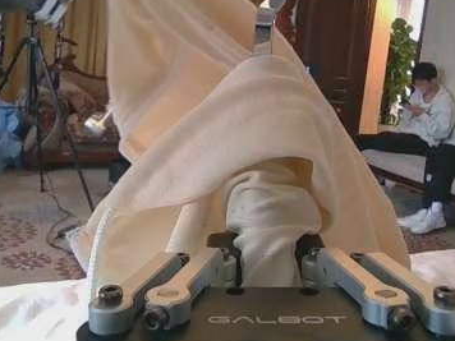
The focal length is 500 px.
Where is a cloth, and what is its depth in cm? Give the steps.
Pixel: (433, 125)
Opposite edges: (419, 136), (442, 87)
Size in pixels = sqrt((442 - 419)^2 + (136 - 87)^2) = 54 px
Physical size: about 45.3 cm
Distance from the camera = focal length * physical size / size in pixels = 500 * 45.3 / 54 = 419.4 cm
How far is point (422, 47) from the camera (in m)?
4.622
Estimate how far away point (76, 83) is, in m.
4.186
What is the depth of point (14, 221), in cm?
268.6
